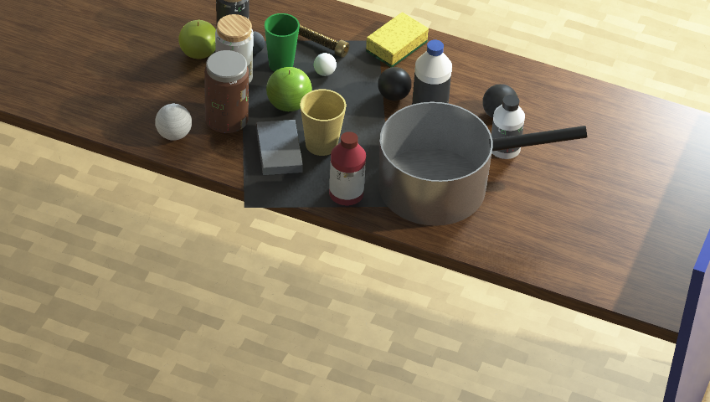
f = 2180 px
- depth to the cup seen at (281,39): 4.05 m
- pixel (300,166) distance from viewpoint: 3.93 m
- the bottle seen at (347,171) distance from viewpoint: 3.83 m
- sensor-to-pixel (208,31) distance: 4.10 m
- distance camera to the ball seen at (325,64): 4.09 m
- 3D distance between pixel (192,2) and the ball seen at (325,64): 0.33 m
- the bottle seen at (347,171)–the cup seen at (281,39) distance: 0.35 m
